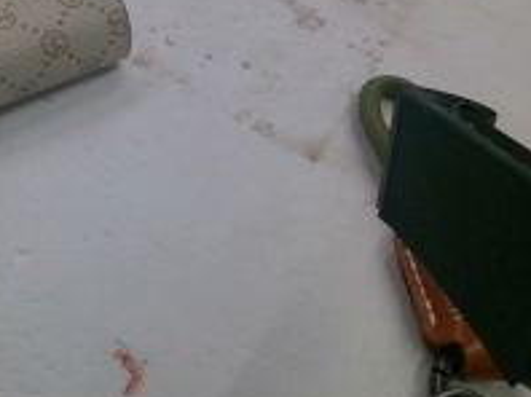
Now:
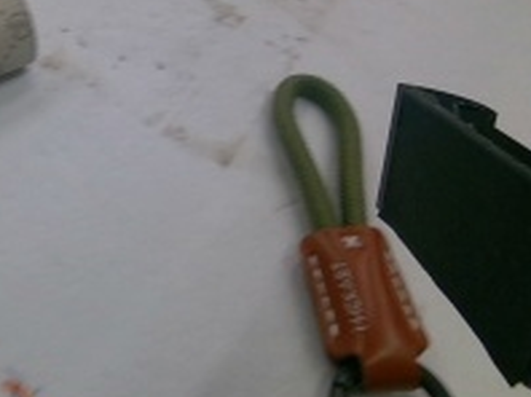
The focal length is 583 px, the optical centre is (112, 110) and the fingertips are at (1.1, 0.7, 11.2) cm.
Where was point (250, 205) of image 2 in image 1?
[341, 199]
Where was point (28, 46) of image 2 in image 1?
[124, 43]
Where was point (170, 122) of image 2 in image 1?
[258, 118]
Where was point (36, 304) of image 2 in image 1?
[140, 282]
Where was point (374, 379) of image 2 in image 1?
[473, 367]
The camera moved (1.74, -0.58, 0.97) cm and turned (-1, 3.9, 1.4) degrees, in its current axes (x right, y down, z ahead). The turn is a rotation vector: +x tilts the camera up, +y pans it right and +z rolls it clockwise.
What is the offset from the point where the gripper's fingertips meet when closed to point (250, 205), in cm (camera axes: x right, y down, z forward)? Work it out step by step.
In image 1: (341, 199)
Lens distortion: small
With the camera's turn undone = (341, 199) rotated by (1, -3.9, -1.4) degrees = (298, 182)
Parallax in x = 298 - 250 = 48 px
Pixels from centre = 298 - 112 = 186 px
Depth = (focal length × move right - pixels from centre × move ahead) / parallax = (583 × 1.74 - 186 × 0.97) / 48 = (1014.42 - 180.42) / 48 = 834 / 48 = 17.4 cm
Right of the camera = (x - centre x) × depth / focal length = (250 - 112) × 17.4 / 583 = 4.1 cm
Down from the camera = (y - centre y) × depth / focal length = (205 - 110) × 17.4 / 583 = 2.8 cm
From the fingertips = (right, down, depth) - fingertips = (4.1, 2.8, 17.4) - (1.1, 0.7, 11.2) = (3.0, 2.1, 6.2) cm
Is that point where the fingertips would close? no
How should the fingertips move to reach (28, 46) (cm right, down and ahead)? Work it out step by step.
In image 1: (124, 43)
Lens distortion: small
With the camera's turn undone = (124, 43) rotated by (1, -3.9, -1.4) degrees = (83, 33)
Parallax in x = 83 - 28 = 55 px
Pixels from centre = 83 - 112 = -29 px
Depth = (focal length × move right - pixels from centre × move ahead) / parallax = (583 × 1.74 - (-29) × 0.97) / 55 = (1014.42 - (-28.13)) / 55 = 1042.55 / 55 = 19.0 cm
Right of the camera = (x - centre x) × depth / focal length = (28 - 112) × 19.0 / 583 = -2.7 cm
Down from the camera = (y - centre y) × depth / focal length = (46 - 110) × 19.0 / 583 = -2.1 cm
From the fingertips = (right, down, depth) - fingertips = (-2.7, -2.1, 19.0) - (1.1, 0.7, 11.2) = (-3.8, -2.8, 7.8) cm
Is that point where the fingertips would close? no
